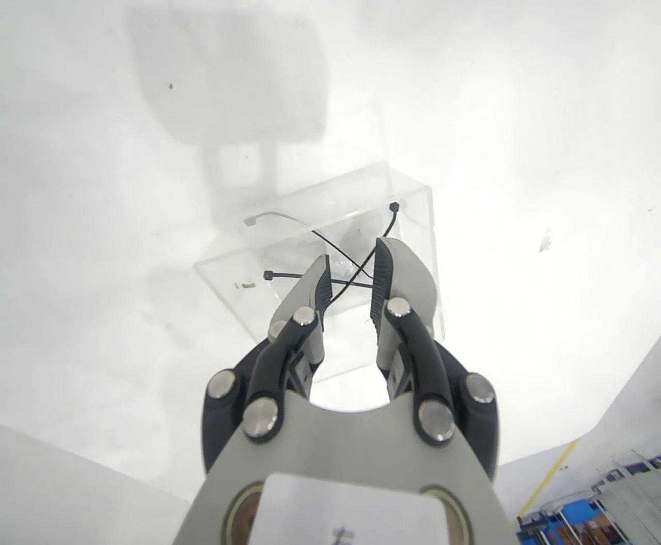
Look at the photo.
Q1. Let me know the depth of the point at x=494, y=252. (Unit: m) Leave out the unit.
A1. 0.165

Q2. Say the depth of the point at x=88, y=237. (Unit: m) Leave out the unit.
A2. 0.112

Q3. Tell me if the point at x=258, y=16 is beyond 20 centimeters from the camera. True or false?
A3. False.

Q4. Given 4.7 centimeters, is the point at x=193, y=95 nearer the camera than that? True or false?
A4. False.

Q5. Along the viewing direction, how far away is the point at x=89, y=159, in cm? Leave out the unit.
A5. 9.7

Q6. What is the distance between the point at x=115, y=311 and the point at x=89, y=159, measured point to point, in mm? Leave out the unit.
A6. 87

